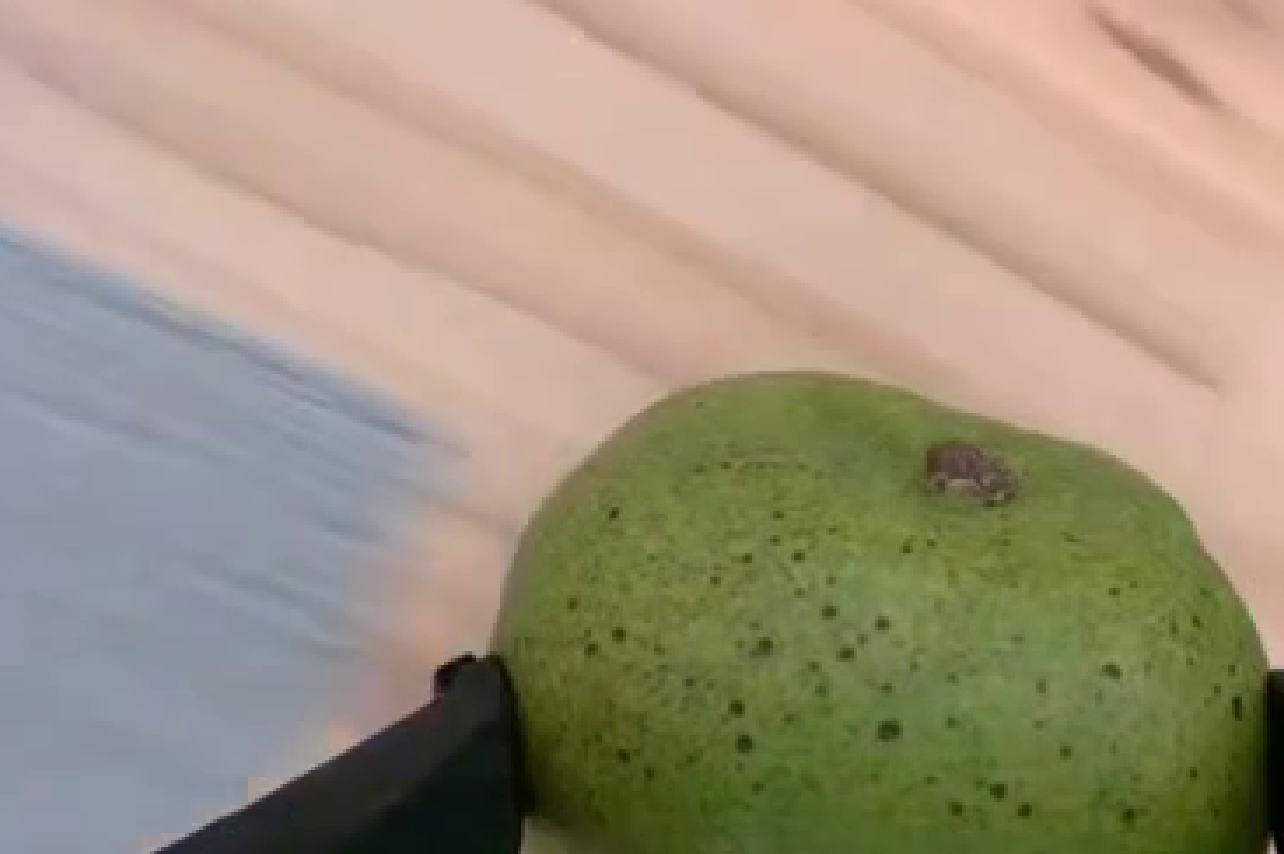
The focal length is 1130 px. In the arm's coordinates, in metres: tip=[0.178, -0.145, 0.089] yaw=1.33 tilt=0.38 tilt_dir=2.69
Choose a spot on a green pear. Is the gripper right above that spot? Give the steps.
Green pear: at (879, 722)
Where the gripper would land: (909, 712)
Offset right in the picture ≈ -0.006 m
Offset up in the picture ≈ 0.003 m
Picture right, in the arm's axes = (cos(yaw), sin(yaw)) = (cos(1.33), sin(1.33)) = (0.238, 0.971)
Picture up, in the arm's axes = (-sin(yaw), cos(yaw)) = (-0.971, 0.238)
Move = offset right × picture right + offset up × picture up = -0.006 × (0.238, 0.971) + 0.003 × (-0.971, 0.238) = (-0.004, -0.005) m
Target = tip + move = (0.178, -0.145) + (-0.004, -0.005) = (0.174, -0.150) m
Length of the move = √((-0.004)² + (-0.005)²) = 0.006 m
Lined up (within 0.02 m)? 0.006 < 0.02, so yes
